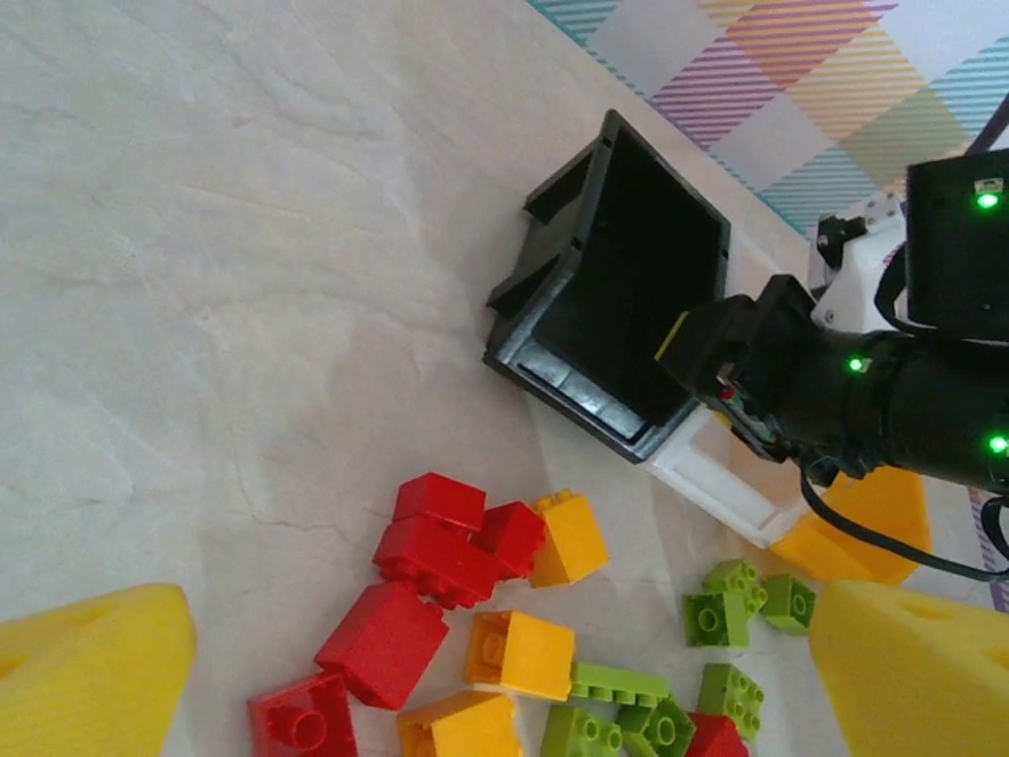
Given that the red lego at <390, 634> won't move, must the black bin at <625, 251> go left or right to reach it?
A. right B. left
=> B
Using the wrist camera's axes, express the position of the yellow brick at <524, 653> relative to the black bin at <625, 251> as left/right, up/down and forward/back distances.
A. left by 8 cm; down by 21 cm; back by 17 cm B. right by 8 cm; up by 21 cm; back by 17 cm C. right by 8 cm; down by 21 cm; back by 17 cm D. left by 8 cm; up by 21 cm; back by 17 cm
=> A
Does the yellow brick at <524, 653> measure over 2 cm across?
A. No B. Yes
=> B
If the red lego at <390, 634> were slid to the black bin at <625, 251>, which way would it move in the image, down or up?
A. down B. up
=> B
